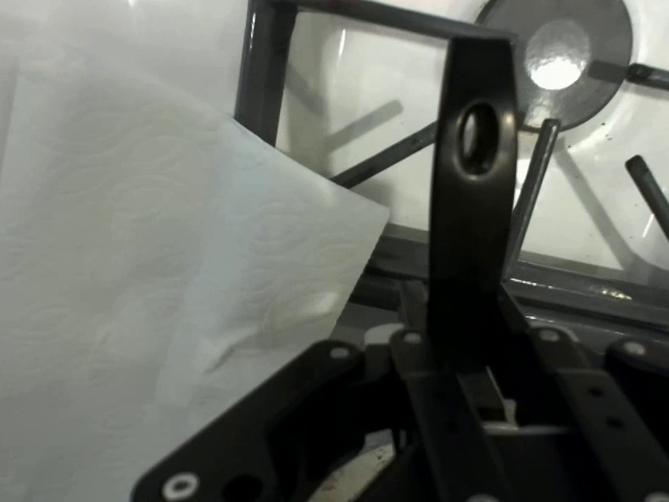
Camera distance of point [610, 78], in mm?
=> 218 mm from the camera.
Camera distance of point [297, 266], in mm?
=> 219 mm from the camera.
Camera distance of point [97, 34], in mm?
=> 234 mm from the camera.
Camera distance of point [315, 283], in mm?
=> 221 mm from the camera.
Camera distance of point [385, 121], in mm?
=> 259 mm from the camera.
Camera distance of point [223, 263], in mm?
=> 235 mm from the camera.
